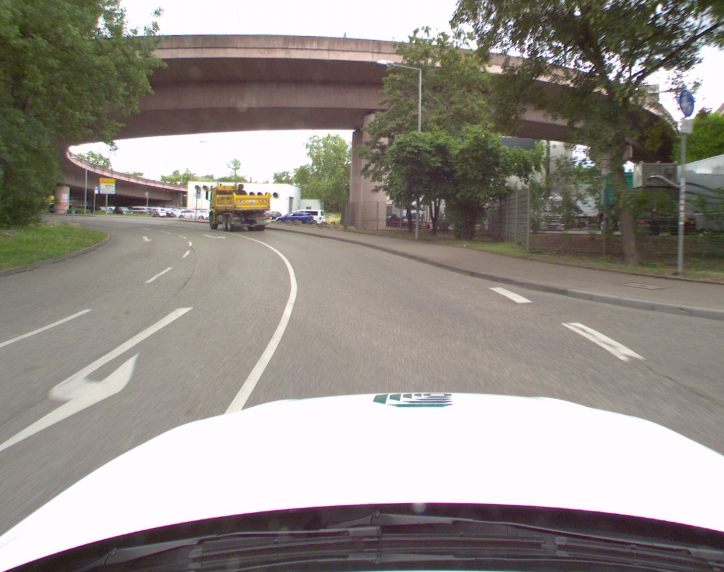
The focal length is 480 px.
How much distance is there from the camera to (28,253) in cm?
1639

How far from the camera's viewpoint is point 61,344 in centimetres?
644

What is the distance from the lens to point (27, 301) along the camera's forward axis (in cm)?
941

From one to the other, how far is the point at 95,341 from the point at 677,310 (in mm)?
7887

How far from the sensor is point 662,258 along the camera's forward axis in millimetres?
14906

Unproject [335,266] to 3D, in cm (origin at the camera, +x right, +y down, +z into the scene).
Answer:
(-69, -58, 1385)

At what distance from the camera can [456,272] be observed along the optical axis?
11.8 meters

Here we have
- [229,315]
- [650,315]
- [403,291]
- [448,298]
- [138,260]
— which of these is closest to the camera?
[650,315]

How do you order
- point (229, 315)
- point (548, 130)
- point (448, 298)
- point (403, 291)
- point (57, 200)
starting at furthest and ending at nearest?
point (548, 130) > point (57, 200) > point (403, 291) > point (448, 298) > point (229, 315)

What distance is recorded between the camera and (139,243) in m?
25.7

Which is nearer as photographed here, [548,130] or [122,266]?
[122,266]

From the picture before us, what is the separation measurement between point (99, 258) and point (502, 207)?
16915 millimetres

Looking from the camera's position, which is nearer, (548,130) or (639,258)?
(639,258)

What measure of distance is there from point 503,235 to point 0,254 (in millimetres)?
18786

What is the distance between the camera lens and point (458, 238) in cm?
2275

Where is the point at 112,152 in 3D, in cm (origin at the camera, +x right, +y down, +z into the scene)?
(-1178, -638, 2341)

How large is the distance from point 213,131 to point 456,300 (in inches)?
1520

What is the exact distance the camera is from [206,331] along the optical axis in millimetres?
6851

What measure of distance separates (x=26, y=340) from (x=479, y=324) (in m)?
5.81

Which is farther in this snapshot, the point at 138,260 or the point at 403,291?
the point at 138,260

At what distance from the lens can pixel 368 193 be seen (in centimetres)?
3655

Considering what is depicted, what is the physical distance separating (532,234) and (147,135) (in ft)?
122

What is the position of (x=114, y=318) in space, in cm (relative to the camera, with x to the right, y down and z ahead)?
(-367, 43, 779)
